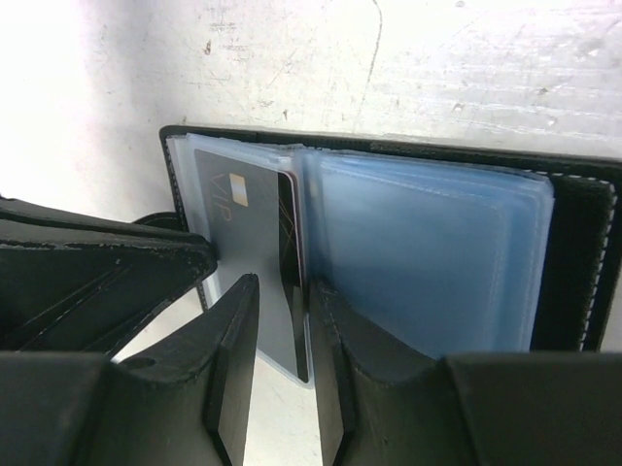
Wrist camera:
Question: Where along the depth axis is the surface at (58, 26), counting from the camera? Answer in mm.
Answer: Roughly 199 mm.

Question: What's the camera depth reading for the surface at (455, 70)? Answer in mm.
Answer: Roughly 96 mm.

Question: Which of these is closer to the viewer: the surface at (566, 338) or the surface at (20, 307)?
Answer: The surface at (566, 338).

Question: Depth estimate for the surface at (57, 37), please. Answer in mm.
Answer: Roughly 203 mm.

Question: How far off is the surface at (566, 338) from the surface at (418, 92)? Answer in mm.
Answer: Roughly 67 mm.

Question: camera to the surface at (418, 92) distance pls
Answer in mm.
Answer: Roughly 104 mm.

